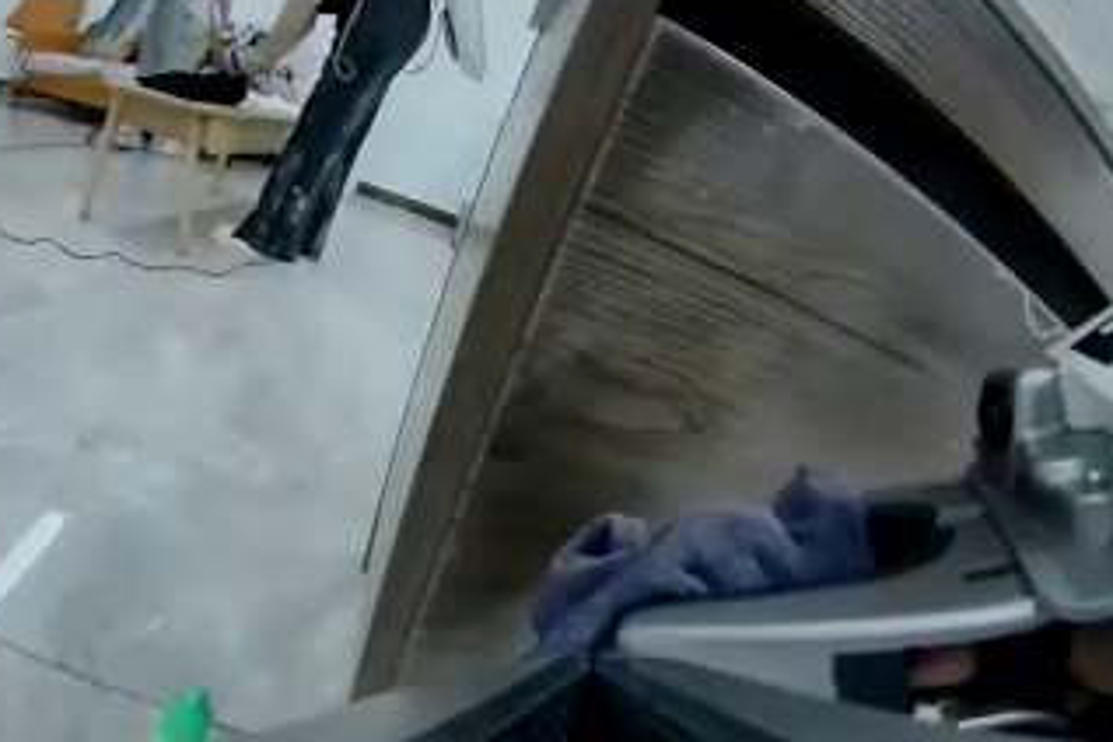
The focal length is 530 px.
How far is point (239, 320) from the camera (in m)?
1.210
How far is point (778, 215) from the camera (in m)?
0.170
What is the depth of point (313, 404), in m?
1.043
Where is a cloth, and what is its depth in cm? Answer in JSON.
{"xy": [813, 533], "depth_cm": 14.4}
